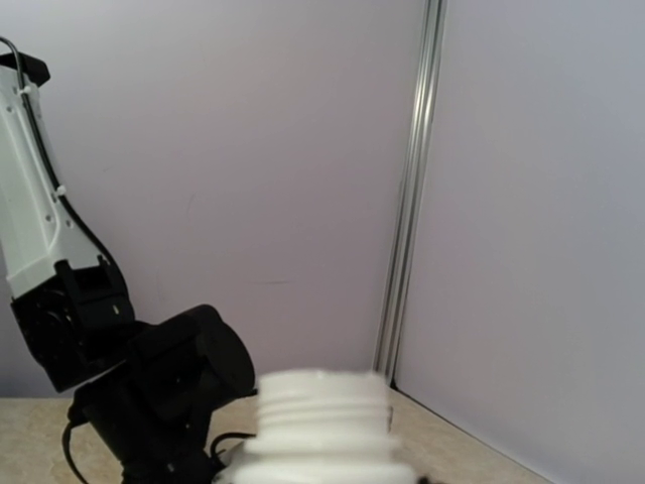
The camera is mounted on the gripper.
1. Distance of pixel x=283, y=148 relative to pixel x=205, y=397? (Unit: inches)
Approximately 22.9 inches
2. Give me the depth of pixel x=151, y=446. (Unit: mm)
Approximately 332 millimetres
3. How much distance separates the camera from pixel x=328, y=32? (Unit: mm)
Approximately 848 millimetres
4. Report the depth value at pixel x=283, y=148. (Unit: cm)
Approximately 84.1 centimetres
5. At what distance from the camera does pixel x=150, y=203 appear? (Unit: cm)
Approximately 74.6 centimetres
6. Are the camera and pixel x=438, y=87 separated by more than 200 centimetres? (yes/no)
No
